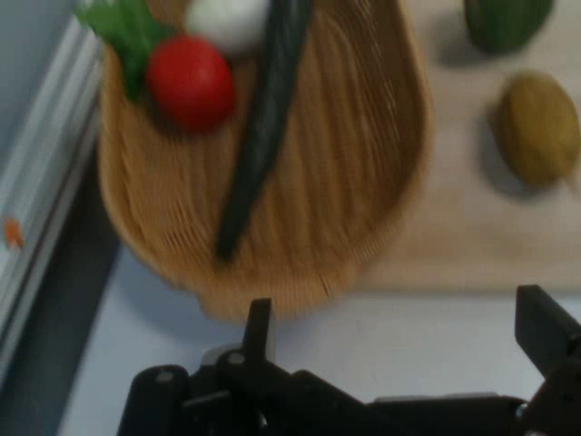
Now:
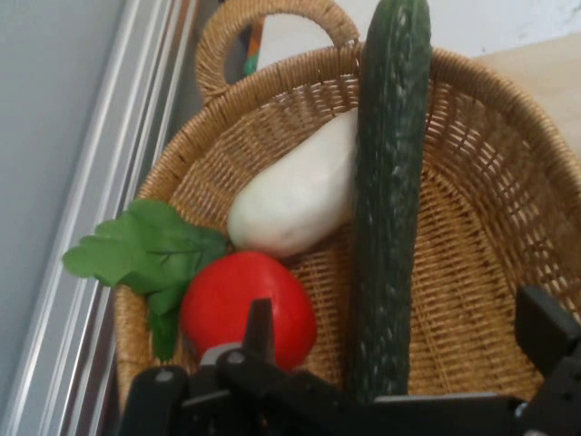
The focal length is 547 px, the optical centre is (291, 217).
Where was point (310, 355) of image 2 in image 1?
[227, 123]
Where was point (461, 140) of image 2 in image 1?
out of view
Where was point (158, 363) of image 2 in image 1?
[124, 99]
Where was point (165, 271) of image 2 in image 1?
[137, 42]
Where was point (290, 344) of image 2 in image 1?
[212, 97]
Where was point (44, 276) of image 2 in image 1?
[41, 73]
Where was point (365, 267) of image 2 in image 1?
[268, 51]
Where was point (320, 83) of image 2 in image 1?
out of view
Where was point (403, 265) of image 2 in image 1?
[291, 53]
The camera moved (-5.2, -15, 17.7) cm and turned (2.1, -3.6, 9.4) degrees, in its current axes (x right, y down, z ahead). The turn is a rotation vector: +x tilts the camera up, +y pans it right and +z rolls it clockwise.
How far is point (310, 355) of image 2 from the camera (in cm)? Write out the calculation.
In image 1: (227, 123)
Lens distortion: small
Corrected for the turn = (227, 123) rotated by (-2.1, 3.6, -9.4) degrees = (249, 153)
Disparity in y = 153 - 355 = -202 px
Pixels from centre = 153 - 217 = -64 px
Depth = (focal length × move down - pixels from centre × move ahead) / disparity = (547 × (-15) - (-64) × 17.7) / (-202) = (-8205 - (-1132.8)) / (-202) = -7072.2 / (-202) = 35.0 cm
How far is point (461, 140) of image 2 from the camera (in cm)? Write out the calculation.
In image 1: out of view, so can't triangulate
Depth ≈ 35.6 cm
